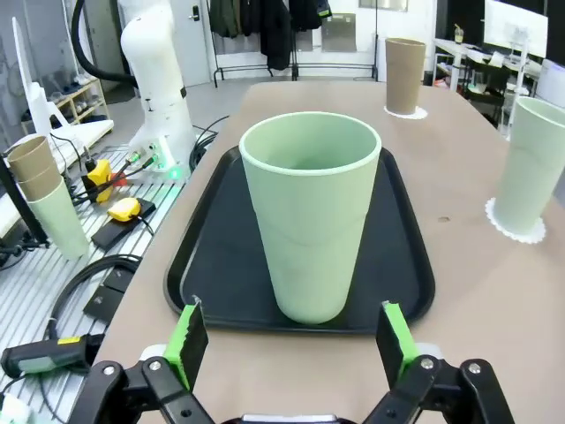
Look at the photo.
The depth of point (99, 105) is 2.74 meters.
Point (246, 29) has a depth from the camera of 3.12 meters.
The image puts point (538, 58) at a depth of 2.07 meters.
Between point (61, 88) and point (190, 412), the one more in the foreground is point (190, 412).
Given point (420, 58) and point (414, 198), the farther one from the lens is point (420, 58).
